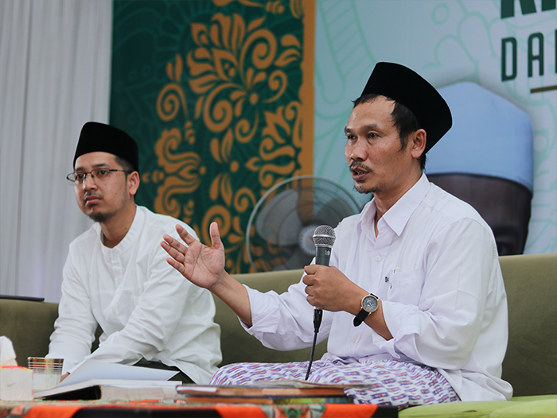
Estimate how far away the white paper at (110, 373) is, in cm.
374.6
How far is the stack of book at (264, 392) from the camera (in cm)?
342.4
